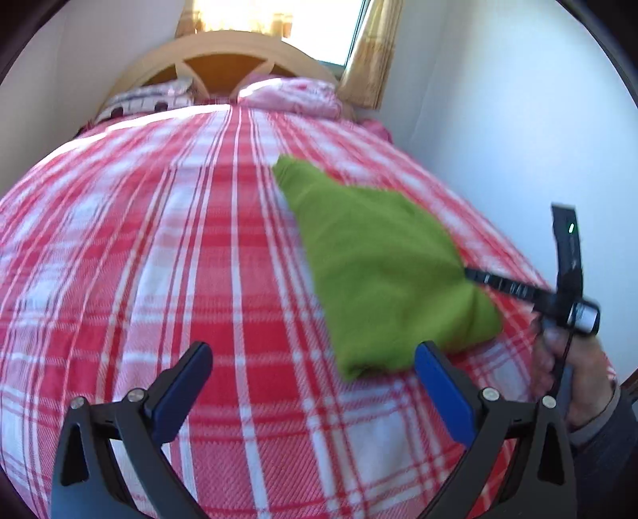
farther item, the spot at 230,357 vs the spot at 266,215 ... the spot at 266,215
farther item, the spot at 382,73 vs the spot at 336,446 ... the spot at 382,73
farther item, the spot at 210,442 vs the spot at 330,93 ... the spot at 330,93
